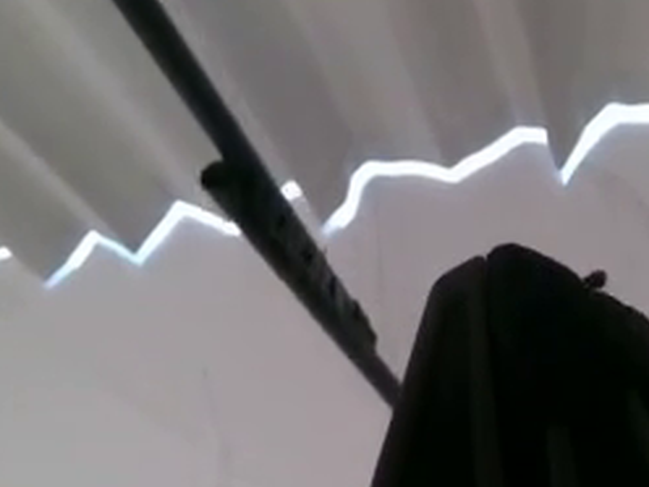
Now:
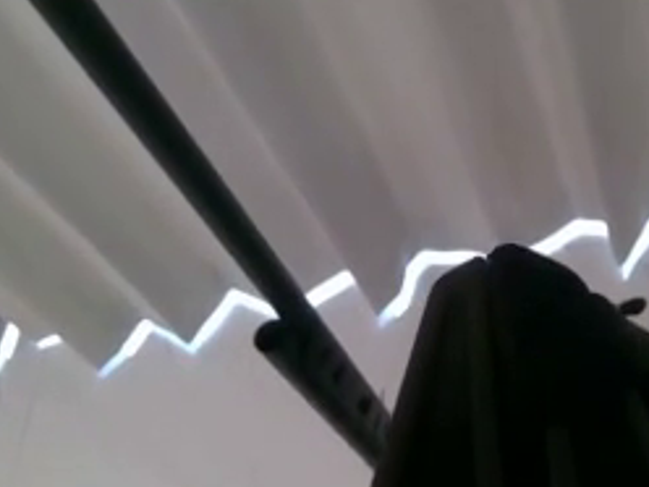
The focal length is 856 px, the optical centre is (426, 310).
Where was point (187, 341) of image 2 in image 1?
[133, 252]
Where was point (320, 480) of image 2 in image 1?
[271, 378]
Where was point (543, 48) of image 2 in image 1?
out of view
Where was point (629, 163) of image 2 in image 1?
[567, 69]
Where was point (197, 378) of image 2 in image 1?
[144, 287]
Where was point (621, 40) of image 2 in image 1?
out of view
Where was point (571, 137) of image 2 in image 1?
[509, 35]
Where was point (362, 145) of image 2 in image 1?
[304, 44]
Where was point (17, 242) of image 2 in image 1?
out of view
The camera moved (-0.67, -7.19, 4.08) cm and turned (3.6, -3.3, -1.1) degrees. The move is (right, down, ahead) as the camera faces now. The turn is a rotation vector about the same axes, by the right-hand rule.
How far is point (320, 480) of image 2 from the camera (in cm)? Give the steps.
In image 1: (271, 378)
Lens distortion: small
Without the rotation = (271, 378) rotated by (-3.6, 3.3, 1.1) degrees = (319, 429)
Disparity in y = 429 − 480 = -51 px
Pixels from centre = 429 − 310 = 119 px
Depth = (focal length × move down − pixels from centre × move ahead) / disparity = (856 × (-7.19) − 119 × 4.08) / (-51) = (-6154.64 − 485.52) / (-51) = -6640.16 / (-51) = 130.2 cm
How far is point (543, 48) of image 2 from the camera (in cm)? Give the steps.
In image 1: out of view, so can't triangulate
Depth by eye ≈ 106.8 cm
